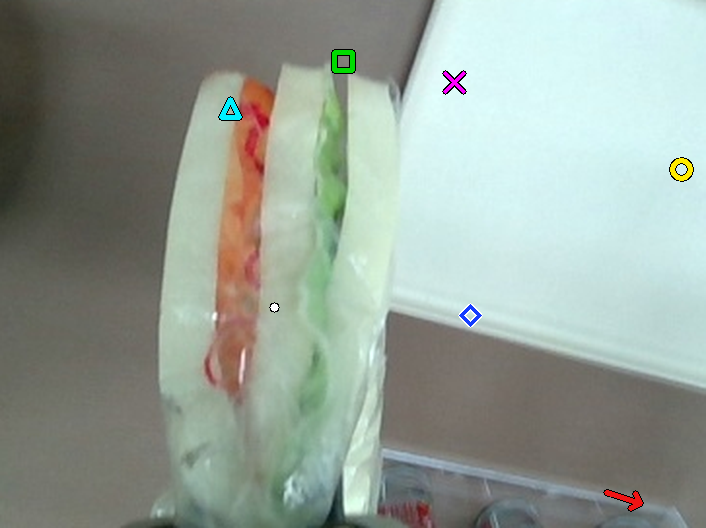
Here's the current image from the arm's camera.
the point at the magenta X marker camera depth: 47 cm
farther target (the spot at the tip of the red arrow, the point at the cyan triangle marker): The spot at the tip of the red arrow
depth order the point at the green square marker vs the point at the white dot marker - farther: The point at the green square marker
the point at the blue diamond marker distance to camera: 54 cm
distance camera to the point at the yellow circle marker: 50 cm
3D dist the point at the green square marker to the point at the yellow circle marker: 24 cm
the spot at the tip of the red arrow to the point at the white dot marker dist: 59 cm
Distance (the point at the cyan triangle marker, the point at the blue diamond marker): 42 cm
